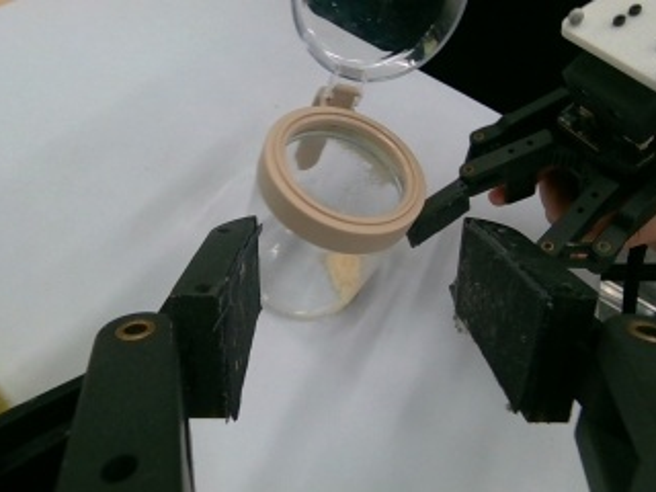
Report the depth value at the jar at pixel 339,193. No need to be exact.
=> 23 centimetres
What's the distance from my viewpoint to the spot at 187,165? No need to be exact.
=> 30 centimetres
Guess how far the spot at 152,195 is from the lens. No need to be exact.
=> 27 centimetres
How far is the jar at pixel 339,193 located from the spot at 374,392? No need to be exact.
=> 11 centimetres
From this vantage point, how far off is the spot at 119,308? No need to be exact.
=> 23 centimetres
